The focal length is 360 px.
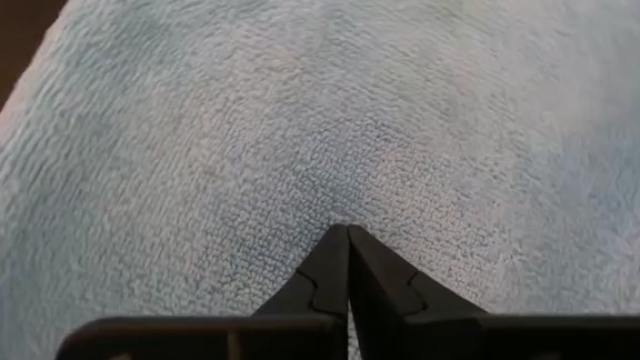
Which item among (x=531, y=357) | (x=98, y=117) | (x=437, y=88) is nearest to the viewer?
(x=531, y=357)

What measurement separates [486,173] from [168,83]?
0.336 ft

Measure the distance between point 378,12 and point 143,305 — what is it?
0.364ft

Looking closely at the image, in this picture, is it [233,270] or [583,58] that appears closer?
[233,270]

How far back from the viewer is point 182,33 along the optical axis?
0.331ft

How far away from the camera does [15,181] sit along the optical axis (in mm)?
88

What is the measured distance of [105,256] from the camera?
93 mm

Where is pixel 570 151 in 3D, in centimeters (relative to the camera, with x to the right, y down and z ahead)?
(8.8, -1.0, 12.7)

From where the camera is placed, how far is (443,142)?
117 millimetres

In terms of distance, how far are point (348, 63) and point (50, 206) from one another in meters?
0.092

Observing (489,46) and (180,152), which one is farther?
(489,46)

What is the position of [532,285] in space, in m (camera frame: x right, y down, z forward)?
(0.072, 0.036, 0.122)

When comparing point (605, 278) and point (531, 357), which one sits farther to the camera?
point (605, 278)

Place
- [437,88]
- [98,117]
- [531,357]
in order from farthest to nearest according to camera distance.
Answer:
[437,88] > [98,117] > [531,357]

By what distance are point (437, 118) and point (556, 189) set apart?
0.050 metres

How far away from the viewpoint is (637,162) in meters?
0.132

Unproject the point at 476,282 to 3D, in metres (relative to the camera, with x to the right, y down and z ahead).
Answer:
(0.051, 0.033, 0.117)

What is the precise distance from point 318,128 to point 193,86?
0.123 feet

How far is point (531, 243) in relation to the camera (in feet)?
0.398

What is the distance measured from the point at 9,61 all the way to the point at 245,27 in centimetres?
6.6

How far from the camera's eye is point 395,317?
61mm

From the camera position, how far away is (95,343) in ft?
0.114

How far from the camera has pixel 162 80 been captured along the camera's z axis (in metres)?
0.099
